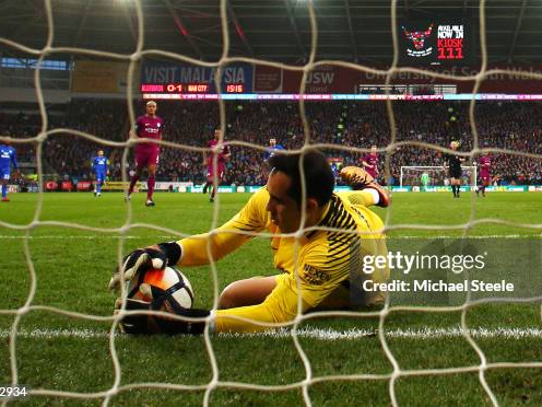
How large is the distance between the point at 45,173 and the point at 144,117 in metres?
19.7

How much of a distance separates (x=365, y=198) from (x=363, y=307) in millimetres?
874

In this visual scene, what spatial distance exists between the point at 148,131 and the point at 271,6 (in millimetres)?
17456

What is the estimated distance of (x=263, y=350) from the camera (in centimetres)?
247

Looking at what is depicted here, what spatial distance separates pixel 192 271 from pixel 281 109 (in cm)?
2960

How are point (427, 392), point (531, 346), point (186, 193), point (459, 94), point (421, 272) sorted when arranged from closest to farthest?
point (427, 392)
point (531, 346)
point (421, 272)
point (186, 193)
point (459, 94)

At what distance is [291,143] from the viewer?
29730 millimetres

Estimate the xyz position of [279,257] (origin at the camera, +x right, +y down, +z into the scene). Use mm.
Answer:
(47, 308, 3170)

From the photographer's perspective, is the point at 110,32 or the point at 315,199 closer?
the point at 315,199

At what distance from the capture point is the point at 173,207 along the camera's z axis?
37.8 feet

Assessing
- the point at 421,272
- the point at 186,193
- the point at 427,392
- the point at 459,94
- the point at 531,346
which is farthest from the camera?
the point at 459,94

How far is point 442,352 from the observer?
2400mm

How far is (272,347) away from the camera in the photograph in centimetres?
251

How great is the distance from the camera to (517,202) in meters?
12.7

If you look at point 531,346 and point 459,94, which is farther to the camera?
point 459,94

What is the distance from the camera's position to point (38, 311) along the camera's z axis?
3161 millimetres

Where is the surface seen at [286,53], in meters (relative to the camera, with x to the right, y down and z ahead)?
(0.91, -8.60, 31.80)

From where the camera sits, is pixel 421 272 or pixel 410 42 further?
pixel 410 42

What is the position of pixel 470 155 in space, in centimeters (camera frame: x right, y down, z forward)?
(89, -21, 245)

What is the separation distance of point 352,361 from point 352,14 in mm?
26697

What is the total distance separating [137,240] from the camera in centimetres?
633

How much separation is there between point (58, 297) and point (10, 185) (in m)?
24.9

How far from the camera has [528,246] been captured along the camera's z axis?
5.19 metres
